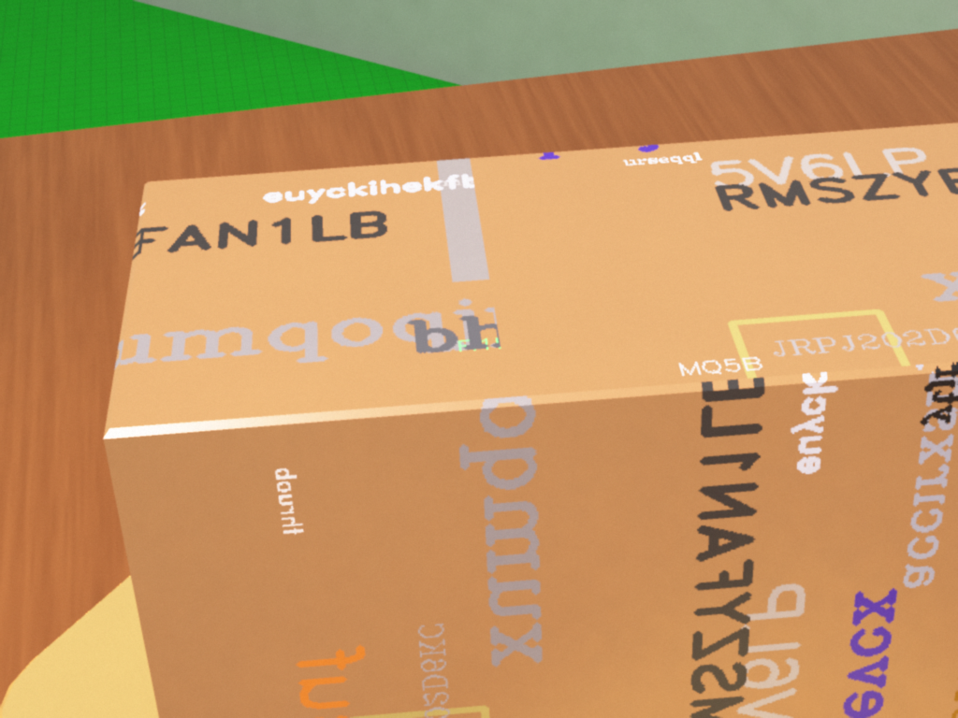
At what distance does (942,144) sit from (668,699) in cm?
9.1

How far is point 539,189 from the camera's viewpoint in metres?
0.251

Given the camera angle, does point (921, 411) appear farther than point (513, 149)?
No

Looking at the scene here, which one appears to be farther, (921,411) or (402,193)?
(402,193)

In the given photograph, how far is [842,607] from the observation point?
232 millimetres

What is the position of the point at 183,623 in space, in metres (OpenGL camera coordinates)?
(-0.038, -0.034, -0.224)

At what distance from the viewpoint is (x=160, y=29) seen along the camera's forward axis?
2805 mm

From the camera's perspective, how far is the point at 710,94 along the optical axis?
60.4 cm

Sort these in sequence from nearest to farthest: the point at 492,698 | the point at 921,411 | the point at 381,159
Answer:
1. the point at 921,411
2. the point at 492,698
3. the point at 381,159

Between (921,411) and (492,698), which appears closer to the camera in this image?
(921,411)

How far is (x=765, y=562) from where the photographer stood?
22.6cm

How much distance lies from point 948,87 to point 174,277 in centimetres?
42.6

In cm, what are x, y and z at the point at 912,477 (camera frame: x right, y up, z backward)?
(5.4, -1.5, -22.0)

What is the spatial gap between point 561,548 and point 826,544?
34mm

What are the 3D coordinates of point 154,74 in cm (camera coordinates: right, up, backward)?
(-49.1, 43.2, -266.5)

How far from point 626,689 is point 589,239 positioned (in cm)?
6.1

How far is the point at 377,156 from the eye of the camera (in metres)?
0.576

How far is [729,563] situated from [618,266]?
0.041 metres

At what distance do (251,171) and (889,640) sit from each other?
0.372 meters

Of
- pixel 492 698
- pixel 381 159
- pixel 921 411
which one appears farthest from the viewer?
pixel 381 159

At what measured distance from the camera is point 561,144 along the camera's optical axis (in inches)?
22.74

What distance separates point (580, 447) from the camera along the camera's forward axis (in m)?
0.213

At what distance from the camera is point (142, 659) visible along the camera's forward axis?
297mm
